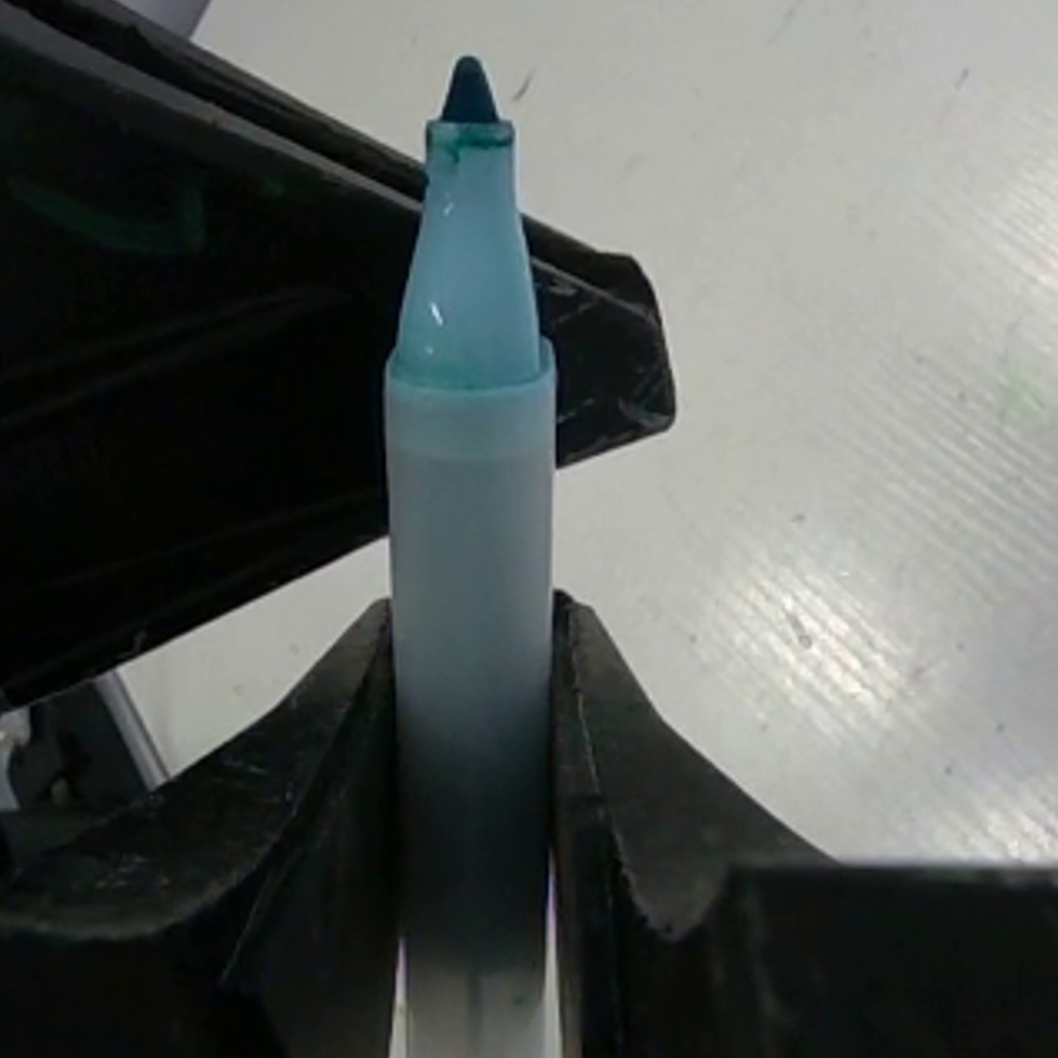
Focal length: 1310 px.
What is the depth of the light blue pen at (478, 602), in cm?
10.9
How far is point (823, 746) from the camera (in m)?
0.352
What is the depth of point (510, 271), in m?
0.107
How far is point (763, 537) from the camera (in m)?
0.375
